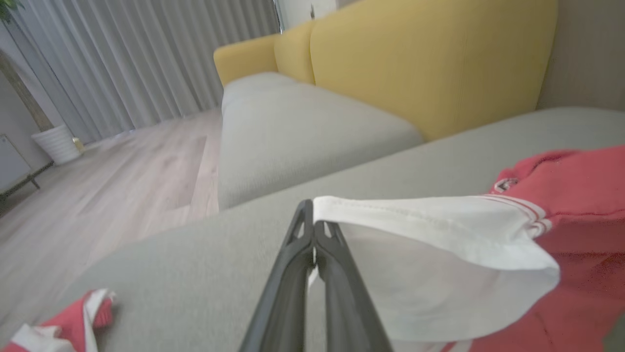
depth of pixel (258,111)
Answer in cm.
94.0 centimeters
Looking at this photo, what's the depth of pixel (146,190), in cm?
144.8 centimeters
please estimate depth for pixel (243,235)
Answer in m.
0.327 meters
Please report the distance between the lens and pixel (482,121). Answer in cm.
59.0 centimeters
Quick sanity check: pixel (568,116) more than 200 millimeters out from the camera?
yes
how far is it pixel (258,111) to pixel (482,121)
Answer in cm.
74.5 centimeters
